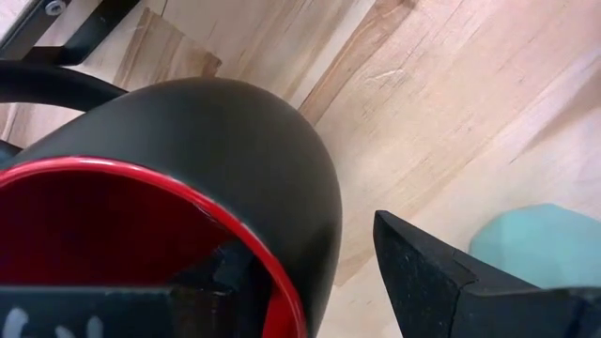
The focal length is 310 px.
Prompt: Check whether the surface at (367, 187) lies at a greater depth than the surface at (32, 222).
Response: Yes.

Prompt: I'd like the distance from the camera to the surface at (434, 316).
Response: ~6.7 centimetres.

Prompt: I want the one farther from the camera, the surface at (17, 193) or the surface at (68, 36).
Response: The surface at (68, 36).

